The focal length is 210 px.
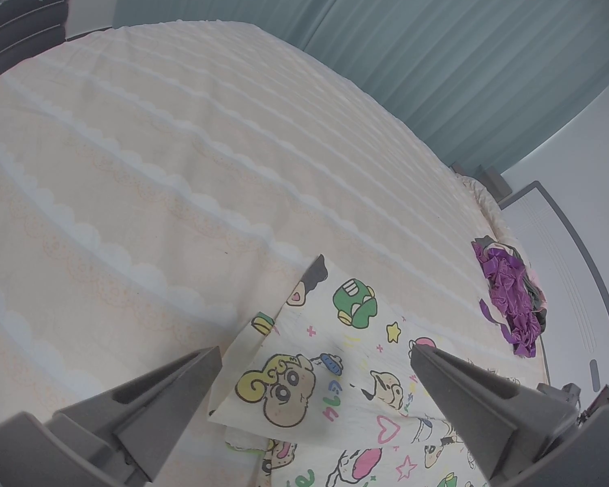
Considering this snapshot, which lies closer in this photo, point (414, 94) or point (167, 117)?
point (167, 117)

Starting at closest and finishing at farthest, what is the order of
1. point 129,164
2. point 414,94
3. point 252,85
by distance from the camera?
point 129,164 < point 252,85 < point 414,94

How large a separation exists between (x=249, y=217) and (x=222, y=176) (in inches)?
2.09

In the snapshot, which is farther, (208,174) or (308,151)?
(308,151)

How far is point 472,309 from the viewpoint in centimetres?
32.9

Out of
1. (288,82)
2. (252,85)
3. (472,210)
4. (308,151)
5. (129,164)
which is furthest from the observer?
(472,210)

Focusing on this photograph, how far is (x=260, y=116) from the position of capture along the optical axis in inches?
11.29

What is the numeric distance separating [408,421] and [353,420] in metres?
0.070

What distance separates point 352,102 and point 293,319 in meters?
0.733

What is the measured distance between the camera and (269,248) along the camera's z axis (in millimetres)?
181

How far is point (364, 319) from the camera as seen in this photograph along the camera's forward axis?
7.57 inches

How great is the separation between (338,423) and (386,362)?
8.1cm

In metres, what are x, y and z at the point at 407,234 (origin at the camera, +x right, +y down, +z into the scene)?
(0.170, -0.015, 0.327)

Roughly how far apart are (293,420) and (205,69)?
492 millimetres

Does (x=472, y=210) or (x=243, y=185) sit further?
(x=472, y=210)

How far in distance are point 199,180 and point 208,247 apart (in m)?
0.069

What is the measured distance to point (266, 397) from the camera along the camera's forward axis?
0.362 ft

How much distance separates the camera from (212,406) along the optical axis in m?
0.099

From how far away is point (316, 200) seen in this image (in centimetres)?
24.6

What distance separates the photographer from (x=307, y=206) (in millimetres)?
233

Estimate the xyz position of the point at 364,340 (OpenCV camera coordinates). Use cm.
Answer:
(5.4, 9.0, 17.9)

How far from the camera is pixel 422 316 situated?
0.777ft

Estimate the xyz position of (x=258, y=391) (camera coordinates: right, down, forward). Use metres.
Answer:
(-0.029, 0.089, 0.110)
